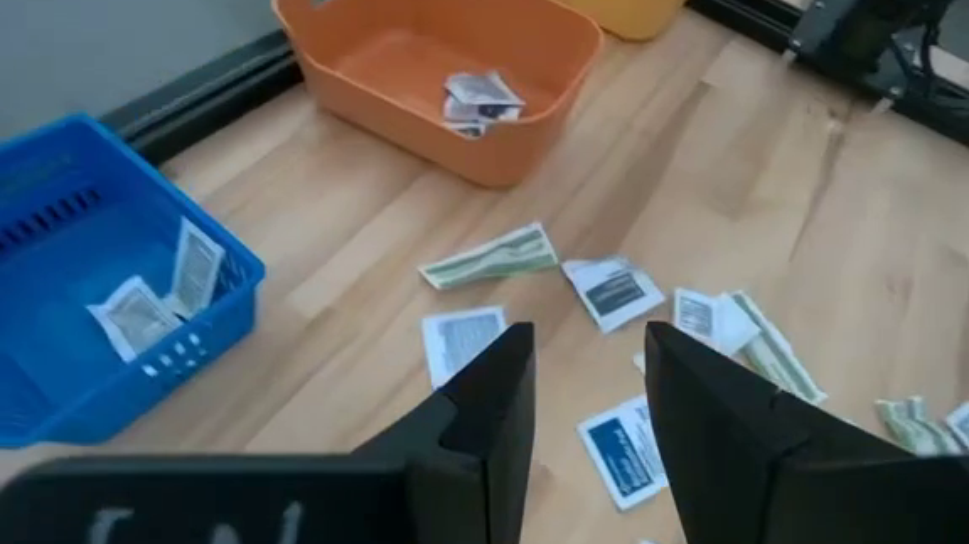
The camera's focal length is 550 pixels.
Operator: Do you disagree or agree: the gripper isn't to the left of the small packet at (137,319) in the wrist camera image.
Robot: Agree
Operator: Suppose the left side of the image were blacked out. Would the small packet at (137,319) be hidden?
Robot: Yes
